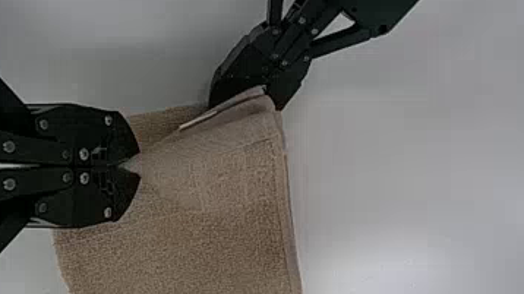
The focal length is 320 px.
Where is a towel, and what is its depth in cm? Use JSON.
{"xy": [182, 274], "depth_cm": 23.6}
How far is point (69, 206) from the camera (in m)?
0.151
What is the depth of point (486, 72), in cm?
32.0
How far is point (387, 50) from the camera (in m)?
0.291
